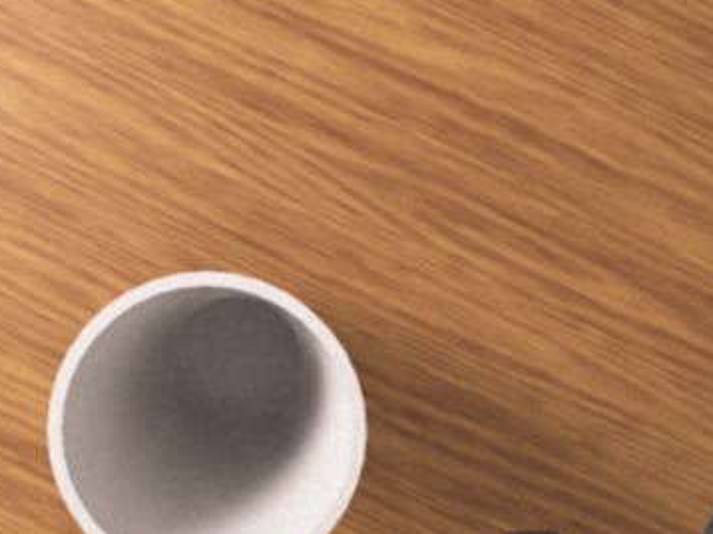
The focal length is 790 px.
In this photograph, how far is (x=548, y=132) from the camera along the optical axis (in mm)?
285

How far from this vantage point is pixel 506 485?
29.0 cm

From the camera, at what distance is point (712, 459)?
0.296 m

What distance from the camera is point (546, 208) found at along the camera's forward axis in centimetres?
28.6

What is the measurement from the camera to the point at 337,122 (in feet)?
0.916

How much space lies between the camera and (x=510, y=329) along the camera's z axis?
0.944 feet

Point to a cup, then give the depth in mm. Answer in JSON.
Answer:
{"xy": [206, 431], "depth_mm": 265}

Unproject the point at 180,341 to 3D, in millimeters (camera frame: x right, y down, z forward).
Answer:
(-62, 26, 275)

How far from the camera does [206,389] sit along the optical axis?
10.88 inches

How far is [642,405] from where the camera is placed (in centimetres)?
29.3

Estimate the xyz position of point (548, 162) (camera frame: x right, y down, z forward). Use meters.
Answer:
(0.067, -0.037, 0.286)
